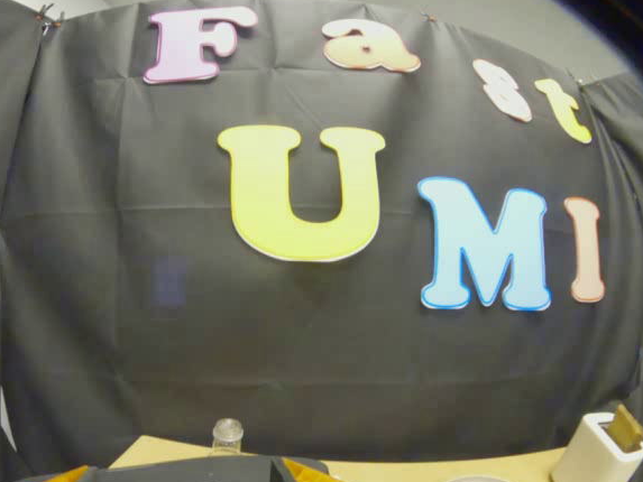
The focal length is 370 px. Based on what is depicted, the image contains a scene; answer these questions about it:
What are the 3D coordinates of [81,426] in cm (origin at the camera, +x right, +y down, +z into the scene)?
(-54.5, 50.2, 59.5)

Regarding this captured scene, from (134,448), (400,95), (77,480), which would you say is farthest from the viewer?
(400,95)

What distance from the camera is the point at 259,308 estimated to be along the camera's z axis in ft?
2.24

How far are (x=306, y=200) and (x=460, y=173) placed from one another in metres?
0.39

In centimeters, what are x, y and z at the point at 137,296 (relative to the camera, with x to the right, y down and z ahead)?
(-37.3, 12.4, 64.9)

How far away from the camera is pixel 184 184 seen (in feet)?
2.31

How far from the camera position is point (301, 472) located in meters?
0.13

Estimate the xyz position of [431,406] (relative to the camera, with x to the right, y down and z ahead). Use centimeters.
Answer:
(28.0, 38.9, 70.9)

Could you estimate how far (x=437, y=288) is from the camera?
0.75 meters

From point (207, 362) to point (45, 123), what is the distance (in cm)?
81.6

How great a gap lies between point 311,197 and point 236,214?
0.526 feet

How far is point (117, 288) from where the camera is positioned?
648 millimetres

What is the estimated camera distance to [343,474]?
54.4 cm

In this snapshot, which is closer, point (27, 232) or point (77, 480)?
point (77, 480)

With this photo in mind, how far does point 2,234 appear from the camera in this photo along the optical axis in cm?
62.7

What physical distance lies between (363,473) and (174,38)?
1.26m

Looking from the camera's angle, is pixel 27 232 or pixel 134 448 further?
pixel 27 232

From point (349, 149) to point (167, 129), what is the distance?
40.3 cm

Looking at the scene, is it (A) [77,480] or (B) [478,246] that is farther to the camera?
(B) [478,246]

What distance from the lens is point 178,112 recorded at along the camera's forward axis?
0.75m

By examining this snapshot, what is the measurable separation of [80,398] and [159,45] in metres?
1.08

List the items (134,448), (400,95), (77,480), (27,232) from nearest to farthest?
(77,480) < (134,448) < (27,232) < (400,95)

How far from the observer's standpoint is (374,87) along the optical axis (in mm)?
824
